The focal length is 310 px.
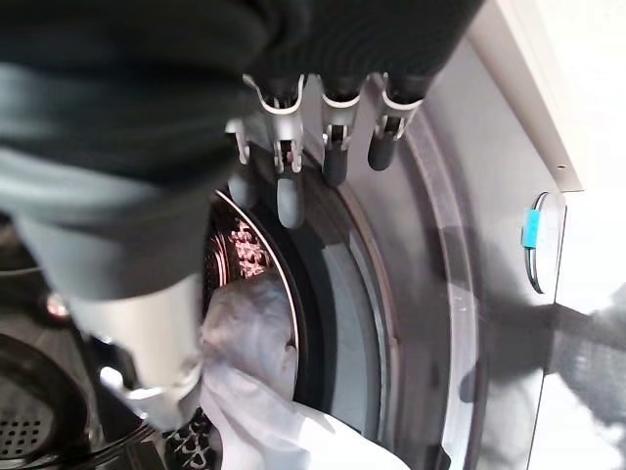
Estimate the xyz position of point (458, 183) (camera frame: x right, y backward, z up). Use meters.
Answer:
(0.096, -0.187, 0.040)

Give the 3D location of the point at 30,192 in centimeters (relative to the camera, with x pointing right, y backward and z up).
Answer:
(-4.4, -5.0, 0.9)

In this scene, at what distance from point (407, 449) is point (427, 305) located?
3.72 inches

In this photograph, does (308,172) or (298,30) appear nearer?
(298,30)

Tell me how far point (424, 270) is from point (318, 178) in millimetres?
91

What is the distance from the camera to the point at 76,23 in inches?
1.46

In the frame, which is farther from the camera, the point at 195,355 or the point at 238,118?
the point at 195,355

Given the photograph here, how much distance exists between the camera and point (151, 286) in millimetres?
66

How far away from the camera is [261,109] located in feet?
0.33

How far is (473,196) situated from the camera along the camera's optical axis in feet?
0.65

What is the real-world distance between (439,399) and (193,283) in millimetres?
201

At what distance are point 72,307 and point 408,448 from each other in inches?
8.29

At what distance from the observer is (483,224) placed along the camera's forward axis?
8.23 inches

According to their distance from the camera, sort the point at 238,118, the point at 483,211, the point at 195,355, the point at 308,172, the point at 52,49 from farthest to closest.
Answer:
1. the point at 483,211
2. the point at 308,172
3. the point at 195,355
4. the point at 238,118
5. the point at 52,49

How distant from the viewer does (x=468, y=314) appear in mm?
205

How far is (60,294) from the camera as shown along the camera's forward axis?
2.53 inches

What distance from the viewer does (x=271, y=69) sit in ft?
0.21

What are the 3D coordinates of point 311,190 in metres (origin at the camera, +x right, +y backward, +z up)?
(0.006, -0.157, 0.030)

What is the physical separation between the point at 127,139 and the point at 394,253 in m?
0.15

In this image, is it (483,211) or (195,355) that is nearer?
(195,355)

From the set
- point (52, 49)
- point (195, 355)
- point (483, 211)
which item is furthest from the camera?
point (483, 211)

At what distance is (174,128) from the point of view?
0.167 feet
